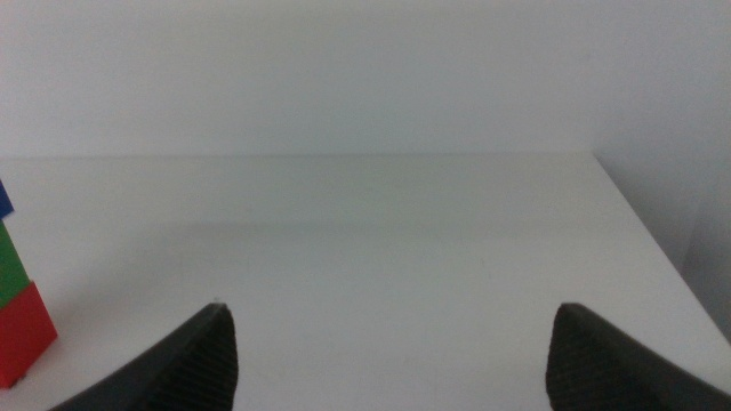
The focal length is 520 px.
- Quick one: is the green cube leftward of the tool tip?
- yes
- After a 10 cm push forward along its pointing axis, is the end effector still shy of the green cube?
- yes
